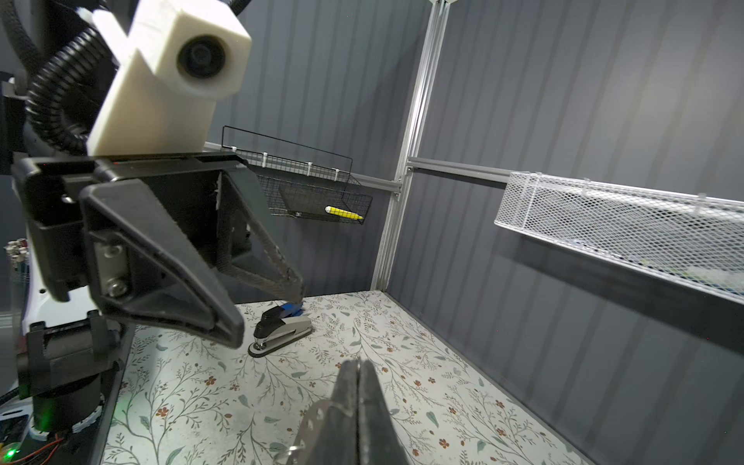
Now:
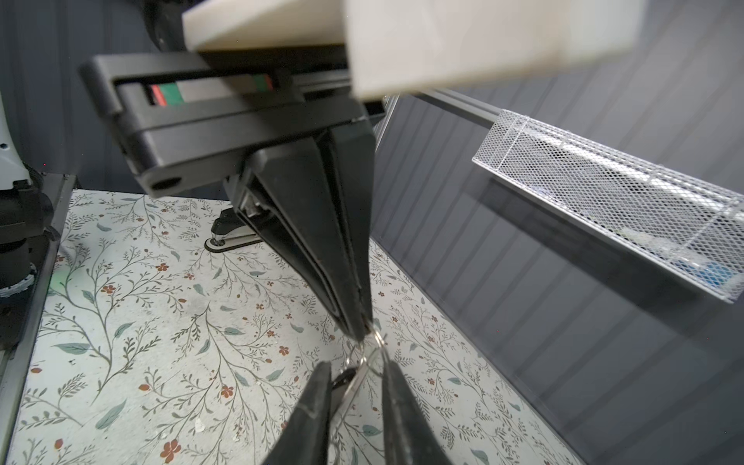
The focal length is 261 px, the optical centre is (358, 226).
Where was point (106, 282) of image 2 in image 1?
[161, 404]
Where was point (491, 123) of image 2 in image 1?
[505, 184]
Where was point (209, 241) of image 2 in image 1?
[252, 346]
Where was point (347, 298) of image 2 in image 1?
moved
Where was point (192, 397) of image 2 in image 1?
out of view
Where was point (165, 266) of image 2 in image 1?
[213, 379]
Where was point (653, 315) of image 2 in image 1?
out of view
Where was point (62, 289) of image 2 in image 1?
[124, 417]
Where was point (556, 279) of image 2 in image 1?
[633, 338]
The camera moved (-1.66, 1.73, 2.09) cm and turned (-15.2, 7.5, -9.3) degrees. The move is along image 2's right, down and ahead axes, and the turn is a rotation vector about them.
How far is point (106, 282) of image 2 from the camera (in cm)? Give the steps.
Same point in image 1: (161, 404)
Lens distortion: small, but non-square pixels can throw off triangulation
Depth by eye ≈ 39.7 cm
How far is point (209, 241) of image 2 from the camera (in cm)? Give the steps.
Same point in image 1: (252, 346)
Lens distortion: small, but non-square pixels can throw off triangulation
Depth by eye ≈ 55.2 cm
